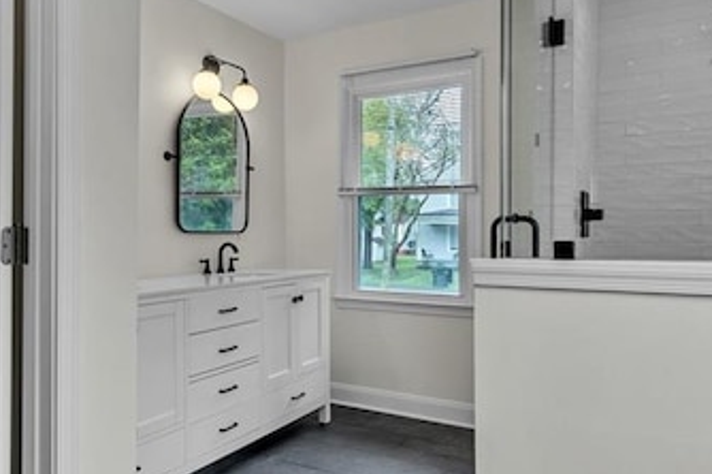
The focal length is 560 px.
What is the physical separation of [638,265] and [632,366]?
0.82ft

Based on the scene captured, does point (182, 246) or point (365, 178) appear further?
point (365, 178)

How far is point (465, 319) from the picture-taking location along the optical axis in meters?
3.46

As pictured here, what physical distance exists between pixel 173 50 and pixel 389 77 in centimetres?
136

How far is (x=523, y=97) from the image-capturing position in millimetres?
2118

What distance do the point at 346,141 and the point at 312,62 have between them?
61cm

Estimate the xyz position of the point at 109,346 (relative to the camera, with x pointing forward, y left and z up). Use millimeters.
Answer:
(1427, 641, -286)

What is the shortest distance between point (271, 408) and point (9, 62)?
2117 mm

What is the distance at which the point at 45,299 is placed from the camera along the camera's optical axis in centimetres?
128

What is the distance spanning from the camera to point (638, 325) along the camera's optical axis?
1407mm

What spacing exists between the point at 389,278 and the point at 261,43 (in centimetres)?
179

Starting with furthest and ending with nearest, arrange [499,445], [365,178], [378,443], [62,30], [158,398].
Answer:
[365,178]
[378,443]
[158,398]
[499,445]
[62,30]

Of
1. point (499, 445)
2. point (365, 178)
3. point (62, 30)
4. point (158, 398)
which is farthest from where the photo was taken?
point (365, 178)

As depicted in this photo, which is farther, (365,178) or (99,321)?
(365,178)

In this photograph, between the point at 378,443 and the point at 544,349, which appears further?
the point at 378,443

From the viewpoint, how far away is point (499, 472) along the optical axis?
1.56 meters

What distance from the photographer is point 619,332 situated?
4.68 feet

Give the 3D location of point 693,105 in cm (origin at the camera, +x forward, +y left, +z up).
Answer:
(235, -136, 53)

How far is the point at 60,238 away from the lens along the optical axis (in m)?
1.28

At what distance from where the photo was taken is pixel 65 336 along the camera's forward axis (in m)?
1.28

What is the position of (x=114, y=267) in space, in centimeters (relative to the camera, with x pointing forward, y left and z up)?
(144, 63, -8)

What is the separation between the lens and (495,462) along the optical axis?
61.6 inches

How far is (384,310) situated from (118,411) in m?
2.42
